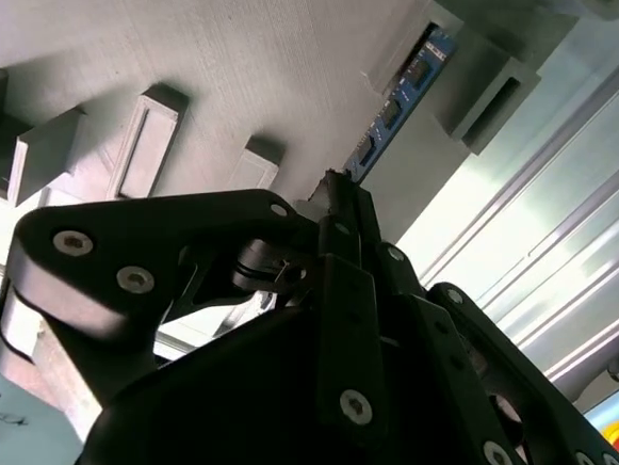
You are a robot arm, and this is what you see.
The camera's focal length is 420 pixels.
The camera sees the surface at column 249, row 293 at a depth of 5 inches.
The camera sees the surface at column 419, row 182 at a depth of 8 inches.
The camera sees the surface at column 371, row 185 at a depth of 8 inches.
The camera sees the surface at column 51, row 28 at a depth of 7 inches.
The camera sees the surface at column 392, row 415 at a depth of 3 inches.
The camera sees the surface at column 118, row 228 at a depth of 3 inches.
